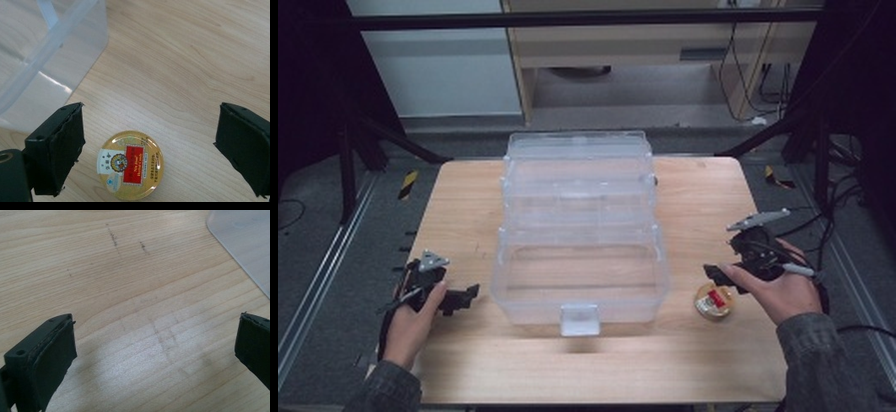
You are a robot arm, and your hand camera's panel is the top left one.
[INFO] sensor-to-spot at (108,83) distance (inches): 9
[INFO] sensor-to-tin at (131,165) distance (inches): 7
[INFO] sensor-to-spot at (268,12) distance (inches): 11
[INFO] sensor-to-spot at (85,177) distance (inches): 8
